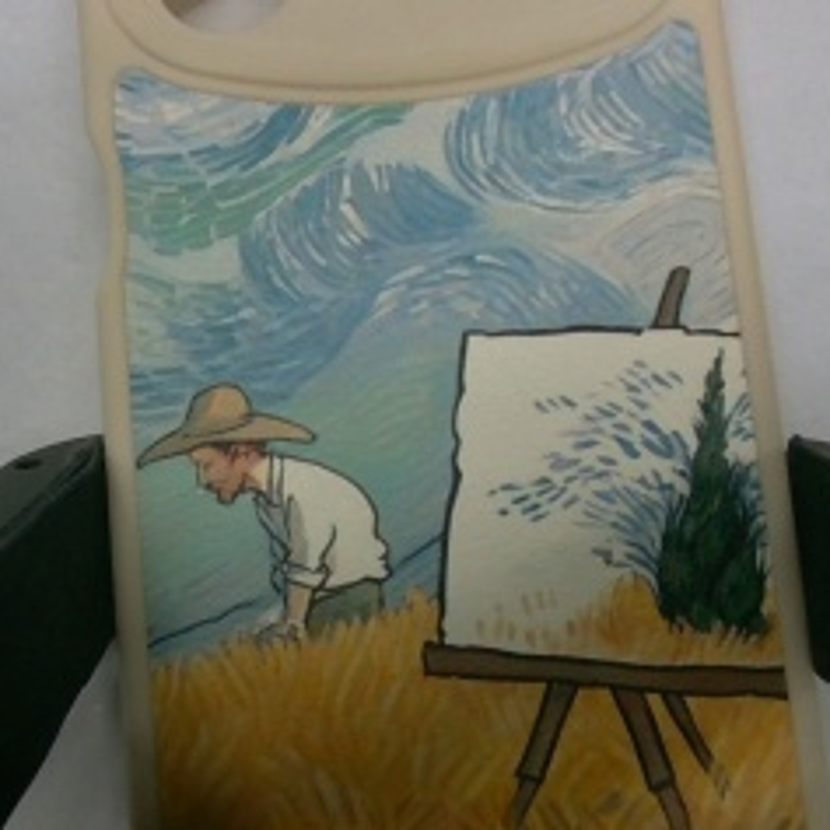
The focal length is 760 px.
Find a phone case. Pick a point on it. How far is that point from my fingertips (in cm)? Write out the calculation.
Where the fingertips would meet: pixel (446, 471), depth ≈ 11.4 cm
Phone case: pixel (460, 628), depth ≈ 7.7 cm
Forward = object depth - fingertip depth = 7.7 - 11.4 = -3.7 cm
Right of the fingertips ≈ -0.2 cm
Down from the fingertips ≈ 1.4 cm
Total distance = √(forward² + right² + down²) = √((-3.7)² + (-0.2)² + 1.4²) = 4.0 cm
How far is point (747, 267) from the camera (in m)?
0.084
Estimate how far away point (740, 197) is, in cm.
8.5
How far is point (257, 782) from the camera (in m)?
0.075
